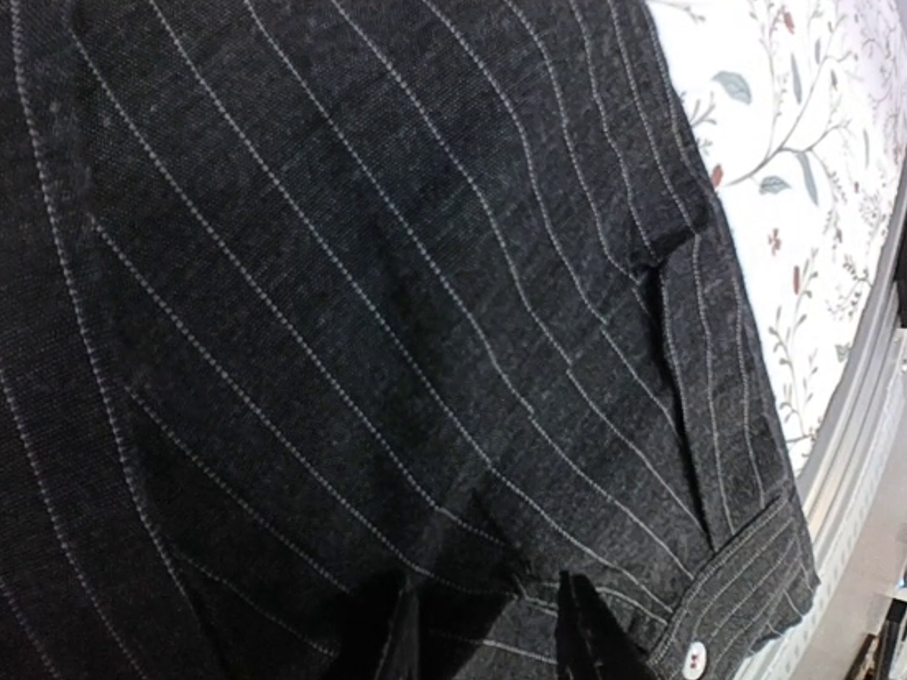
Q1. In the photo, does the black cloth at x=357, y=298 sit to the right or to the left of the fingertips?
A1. left

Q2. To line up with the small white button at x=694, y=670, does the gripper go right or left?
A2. right

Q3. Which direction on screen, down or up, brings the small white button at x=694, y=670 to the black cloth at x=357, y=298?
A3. up

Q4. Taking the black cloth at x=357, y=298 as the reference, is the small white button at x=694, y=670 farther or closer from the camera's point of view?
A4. farther

